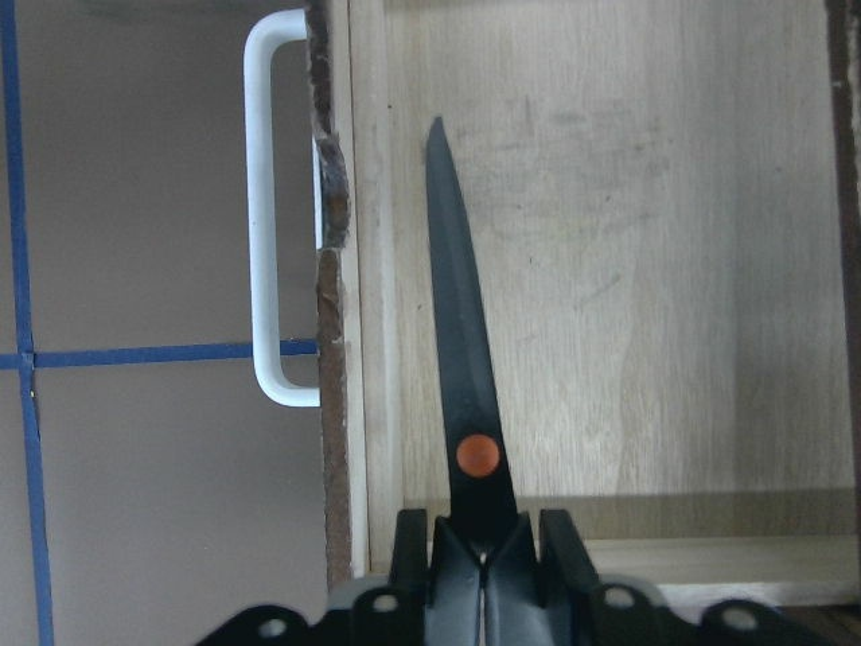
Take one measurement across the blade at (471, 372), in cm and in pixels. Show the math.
Real size ≈ 10.1 cm
Edge pixels: (454, 164), (486, 548)
Size in the image = sqrt((486 - 454)^2 + (548 - 164)^2) = 385 px
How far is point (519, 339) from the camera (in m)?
0.290
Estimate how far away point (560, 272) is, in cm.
28.9
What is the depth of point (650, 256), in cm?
28.6
